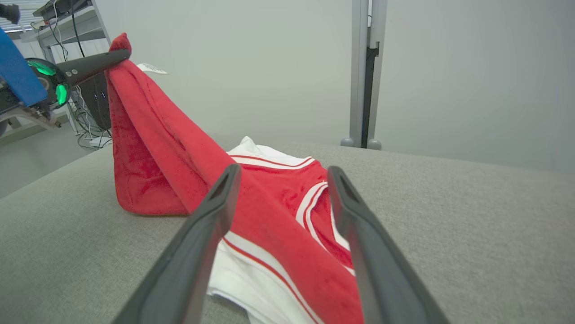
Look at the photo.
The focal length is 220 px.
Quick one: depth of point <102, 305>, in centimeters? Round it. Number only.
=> 18
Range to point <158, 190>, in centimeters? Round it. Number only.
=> 26
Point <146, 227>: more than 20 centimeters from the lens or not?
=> yep
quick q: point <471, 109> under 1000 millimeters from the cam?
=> yep
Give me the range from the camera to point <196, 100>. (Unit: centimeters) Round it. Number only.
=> 88
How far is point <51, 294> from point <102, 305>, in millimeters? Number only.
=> 63
